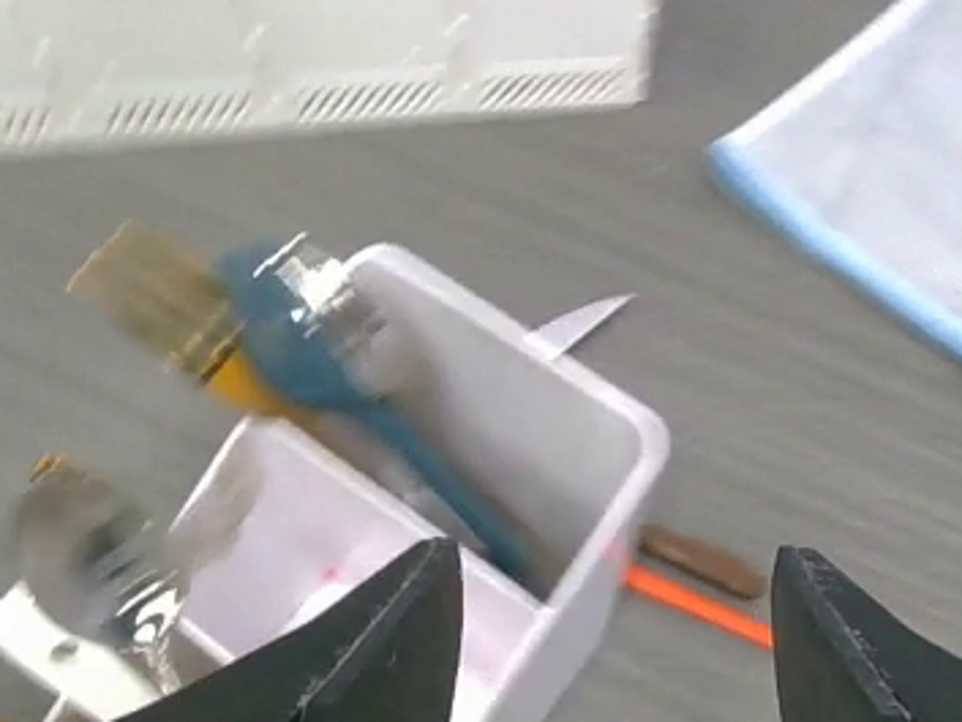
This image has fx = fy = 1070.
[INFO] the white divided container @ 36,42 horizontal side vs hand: Left
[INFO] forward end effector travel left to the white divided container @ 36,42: 295 mm
